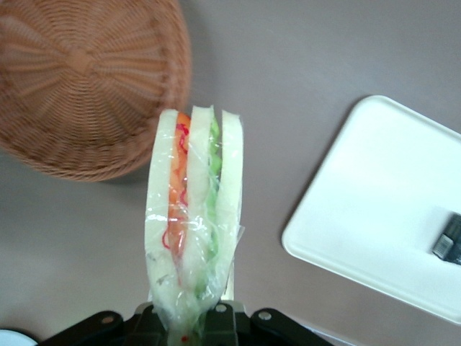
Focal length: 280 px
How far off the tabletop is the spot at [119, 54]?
It's 0.015 metres up.
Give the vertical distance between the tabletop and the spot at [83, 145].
It's 0.016 metres up.
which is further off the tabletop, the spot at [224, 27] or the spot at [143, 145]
It's the spot at [143, 145].
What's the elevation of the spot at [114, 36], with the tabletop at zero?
It's 0.016 metres up.
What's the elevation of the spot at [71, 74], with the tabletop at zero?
Its height is 0.015 metres.
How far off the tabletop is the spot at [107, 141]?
It's 0.017 metres up.
